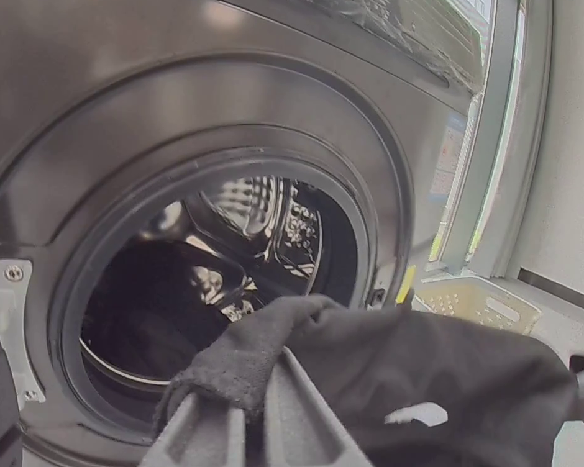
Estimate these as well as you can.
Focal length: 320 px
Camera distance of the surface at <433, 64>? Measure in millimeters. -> 300mm.
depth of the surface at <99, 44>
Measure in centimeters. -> 13.5cm.
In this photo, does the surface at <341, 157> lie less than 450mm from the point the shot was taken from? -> Yes.
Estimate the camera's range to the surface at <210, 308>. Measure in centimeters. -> 59.1cm.
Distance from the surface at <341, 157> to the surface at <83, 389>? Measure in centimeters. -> 29.2cm.
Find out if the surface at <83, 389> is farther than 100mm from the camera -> Yes.
